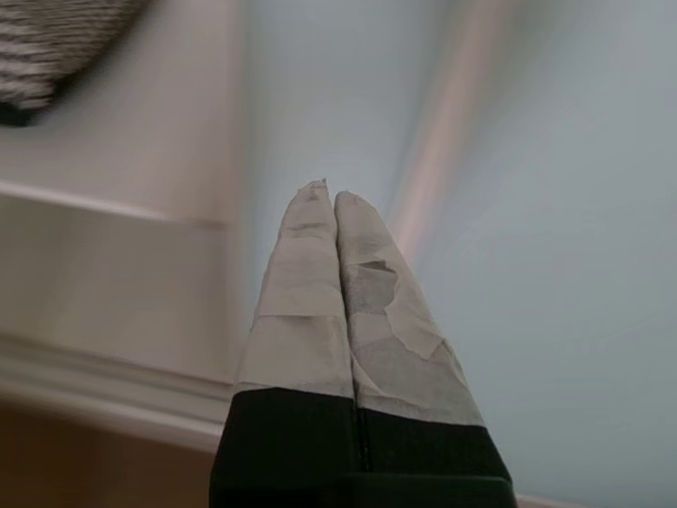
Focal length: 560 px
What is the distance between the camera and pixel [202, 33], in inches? Around 34.3 inches.
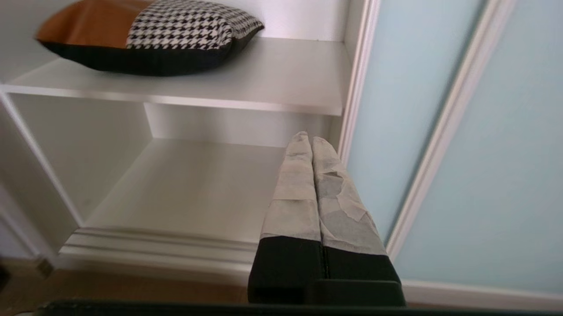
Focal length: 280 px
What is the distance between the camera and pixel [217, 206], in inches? Around 38.0 inches.
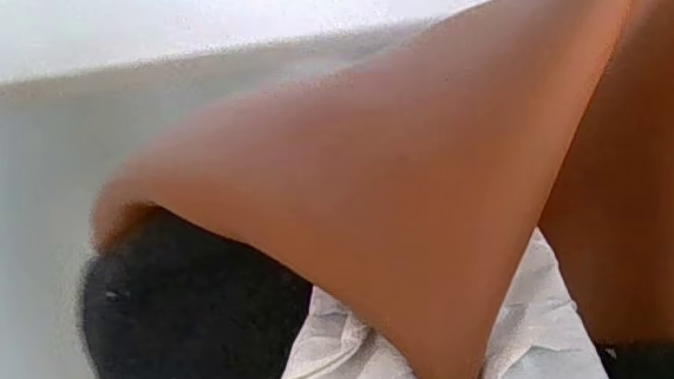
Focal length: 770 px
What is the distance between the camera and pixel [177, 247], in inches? Around 5.9 inches.
